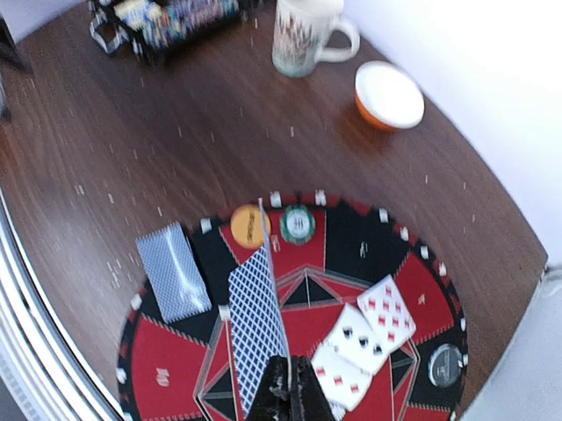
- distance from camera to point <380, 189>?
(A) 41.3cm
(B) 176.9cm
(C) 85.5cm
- A
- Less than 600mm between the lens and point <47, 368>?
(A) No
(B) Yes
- B
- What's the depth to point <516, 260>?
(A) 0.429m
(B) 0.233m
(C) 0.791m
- A
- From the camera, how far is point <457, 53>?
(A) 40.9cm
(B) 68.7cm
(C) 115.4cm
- A
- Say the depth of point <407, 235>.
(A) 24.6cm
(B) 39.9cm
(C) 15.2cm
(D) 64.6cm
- B
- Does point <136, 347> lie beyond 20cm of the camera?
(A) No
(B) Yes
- B
